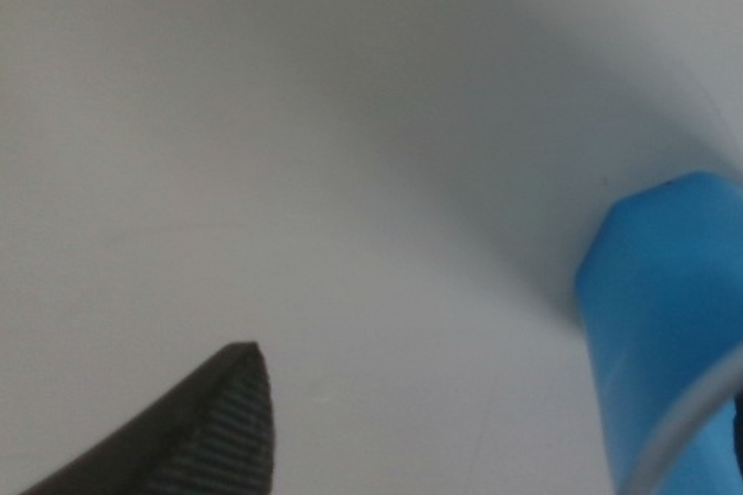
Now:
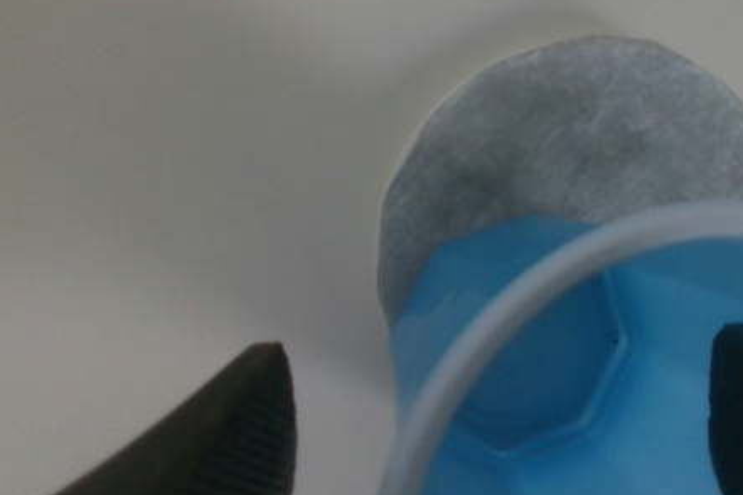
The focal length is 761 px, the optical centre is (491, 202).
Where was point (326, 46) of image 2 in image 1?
out of view
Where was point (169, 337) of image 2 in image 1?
out of view
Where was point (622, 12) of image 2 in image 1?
out of view
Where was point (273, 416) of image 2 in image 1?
on the gripper
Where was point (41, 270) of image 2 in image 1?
out of view
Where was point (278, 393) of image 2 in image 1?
on the gripper
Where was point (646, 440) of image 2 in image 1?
out of view
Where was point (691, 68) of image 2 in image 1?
out of view
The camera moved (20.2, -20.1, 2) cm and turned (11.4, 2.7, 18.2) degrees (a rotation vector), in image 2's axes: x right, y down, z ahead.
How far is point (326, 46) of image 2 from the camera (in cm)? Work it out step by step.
Match in image 1: out of view, so can't triangulate
Estimated depth ≈ 14.8 cm
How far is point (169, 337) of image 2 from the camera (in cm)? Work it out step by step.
Match in image 1: out of view, so can't triangulate
Estimated depth ≈ 14.7 cm
